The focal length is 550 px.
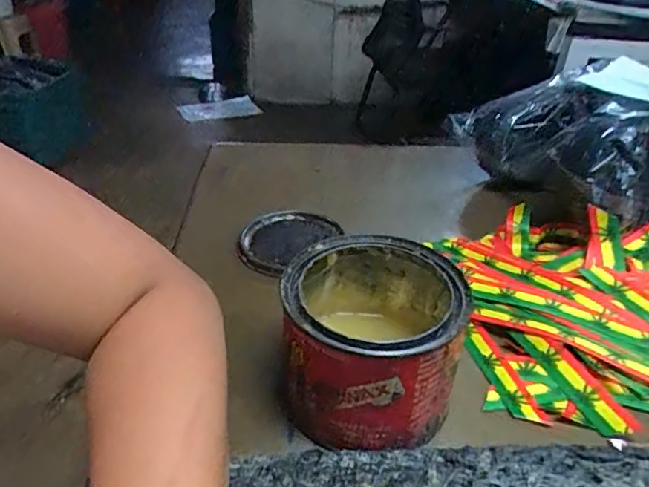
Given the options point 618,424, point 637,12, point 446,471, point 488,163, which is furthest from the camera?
point 637,12

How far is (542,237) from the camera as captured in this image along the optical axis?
500 mm

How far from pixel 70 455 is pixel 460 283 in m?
1.18

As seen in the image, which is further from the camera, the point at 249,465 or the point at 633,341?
the point at 633,341

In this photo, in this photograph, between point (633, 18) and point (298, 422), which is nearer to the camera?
point (298, 422)

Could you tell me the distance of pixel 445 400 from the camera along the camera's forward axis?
31.6 cm

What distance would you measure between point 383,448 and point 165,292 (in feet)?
0.48

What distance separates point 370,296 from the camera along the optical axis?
382mm

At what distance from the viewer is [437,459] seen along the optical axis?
0.979ft

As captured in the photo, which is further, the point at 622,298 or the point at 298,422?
the point at 622,298

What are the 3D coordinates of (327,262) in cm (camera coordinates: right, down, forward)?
(0.2, 1.2, 34.2)

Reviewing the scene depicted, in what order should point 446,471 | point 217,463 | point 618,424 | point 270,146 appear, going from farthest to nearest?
point 270,146 → point 618,424 → point 446,471 → point 217,463

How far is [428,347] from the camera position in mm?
268

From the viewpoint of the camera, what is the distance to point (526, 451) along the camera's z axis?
0.993 ft

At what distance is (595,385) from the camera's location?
34.5cm

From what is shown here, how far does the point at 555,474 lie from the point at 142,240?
0.26 meters

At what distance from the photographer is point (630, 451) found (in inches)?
11.98

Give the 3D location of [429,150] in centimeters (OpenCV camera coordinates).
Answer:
(12.3, -10.9, 64.0)

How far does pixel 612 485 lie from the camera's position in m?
0.29

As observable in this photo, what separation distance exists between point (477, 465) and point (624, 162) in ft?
0.86

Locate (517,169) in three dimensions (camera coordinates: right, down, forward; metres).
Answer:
(0.192, -0.073, 0.545)

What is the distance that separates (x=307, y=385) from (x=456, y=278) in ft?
0.34

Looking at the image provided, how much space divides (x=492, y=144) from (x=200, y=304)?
37.0cm
